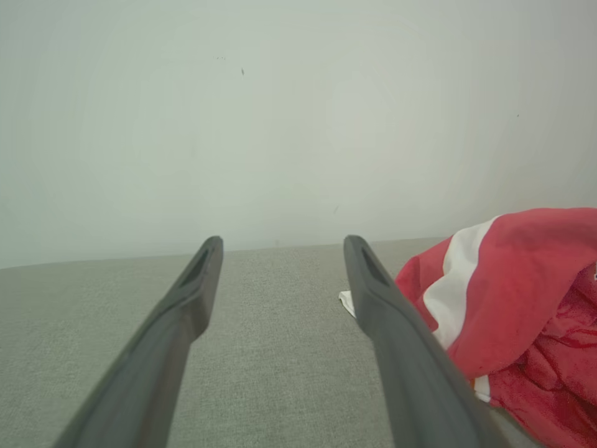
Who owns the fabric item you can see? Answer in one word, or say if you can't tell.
Unknown

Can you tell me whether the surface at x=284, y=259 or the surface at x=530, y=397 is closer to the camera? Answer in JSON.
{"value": "surface at x=530, y=397"}

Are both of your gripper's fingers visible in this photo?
Yes, both of my gripper's fingers are visible.

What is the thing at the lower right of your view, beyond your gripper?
A crumpled red and white cloth

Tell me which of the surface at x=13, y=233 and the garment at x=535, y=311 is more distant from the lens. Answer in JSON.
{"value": "surface at x=13, y=233"}

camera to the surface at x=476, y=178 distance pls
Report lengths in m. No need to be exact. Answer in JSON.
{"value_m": 0.69}

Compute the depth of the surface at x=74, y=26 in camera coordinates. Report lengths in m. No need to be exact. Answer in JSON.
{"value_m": 0.41}

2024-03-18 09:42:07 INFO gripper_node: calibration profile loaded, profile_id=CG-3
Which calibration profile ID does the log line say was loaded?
The log line says profile CG-3 was loaded.

